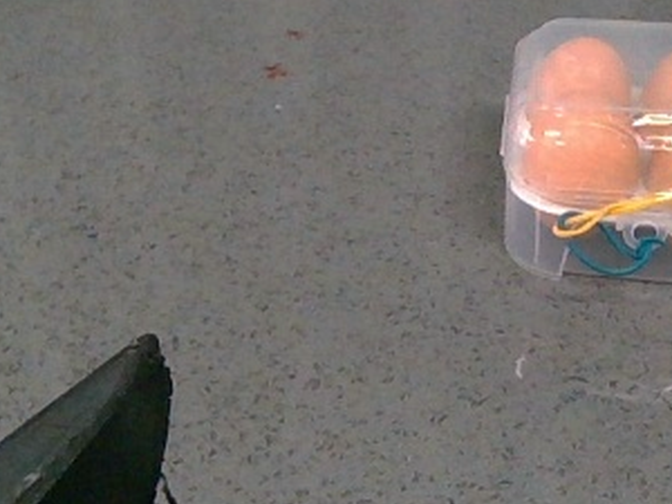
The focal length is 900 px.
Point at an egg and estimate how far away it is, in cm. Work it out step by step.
Location: (585, 72)
Endpoints: (536, 71), (626, 71)
Size in the image = 626 − 536 = 90 px
Physical size ≈ 3.6 cm
Depth = focal length × physical size ÷ size in the image = 900 × 3.6 ÷ 90 = 36.0 cm
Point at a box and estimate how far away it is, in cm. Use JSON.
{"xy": [646, 135], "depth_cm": 31.7}
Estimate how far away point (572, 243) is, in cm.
32.2
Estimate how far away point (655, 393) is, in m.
0.286
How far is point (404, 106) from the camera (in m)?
0.438
